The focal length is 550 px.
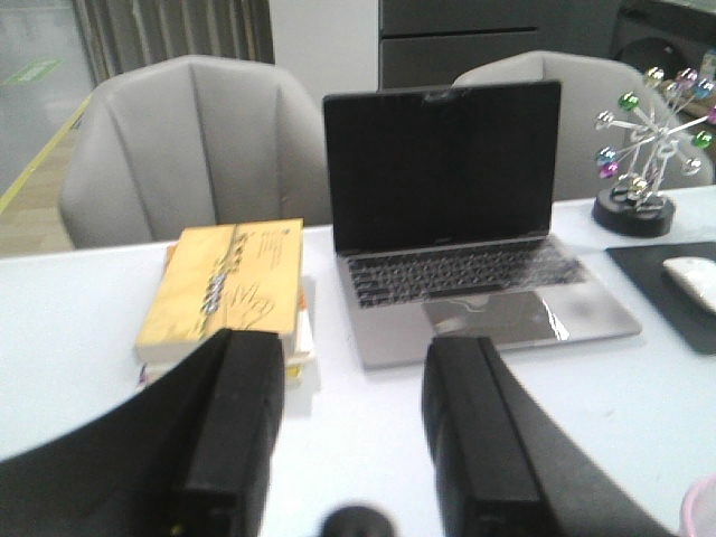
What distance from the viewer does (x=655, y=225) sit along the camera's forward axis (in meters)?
0.753

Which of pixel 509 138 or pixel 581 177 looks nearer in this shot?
pixel 509 138

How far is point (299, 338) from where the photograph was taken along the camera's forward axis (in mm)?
538

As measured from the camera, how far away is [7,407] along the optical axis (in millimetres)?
521

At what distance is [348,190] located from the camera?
68.4cm

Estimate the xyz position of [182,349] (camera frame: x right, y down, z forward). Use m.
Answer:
(-0.161, 0.097, 0.504)

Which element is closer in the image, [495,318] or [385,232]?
[495,318]

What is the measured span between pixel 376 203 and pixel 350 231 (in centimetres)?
4.9

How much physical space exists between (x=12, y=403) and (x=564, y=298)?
1.910 ft

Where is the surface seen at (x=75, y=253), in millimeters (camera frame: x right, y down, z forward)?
(-381, 13, 743)

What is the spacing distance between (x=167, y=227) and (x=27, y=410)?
1.713ft

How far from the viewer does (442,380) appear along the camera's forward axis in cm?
9.8

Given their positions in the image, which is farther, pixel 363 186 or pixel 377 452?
pixel 363 186

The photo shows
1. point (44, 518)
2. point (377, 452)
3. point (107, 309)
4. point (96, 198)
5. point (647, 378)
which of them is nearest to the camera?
point (44, 518)

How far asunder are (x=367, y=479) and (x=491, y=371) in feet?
1.279

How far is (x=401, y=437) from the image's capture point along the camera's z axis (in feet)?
1.588

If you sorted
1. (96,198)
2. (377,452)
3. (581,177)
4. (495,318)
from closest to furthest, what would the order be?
(377,452), (495,318), (96,198), (581,177)

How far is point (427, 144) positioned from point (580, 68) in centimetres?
49.1

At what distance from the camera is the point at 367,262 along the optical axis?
701mm

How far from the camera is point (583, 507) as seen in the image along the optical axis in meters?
0.068

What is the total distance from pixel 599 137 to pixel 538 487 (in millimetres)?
1031

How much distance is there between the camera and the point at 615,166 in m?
0.761

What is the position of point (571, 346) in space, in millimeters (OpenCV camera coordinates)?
(222, 107, 577)
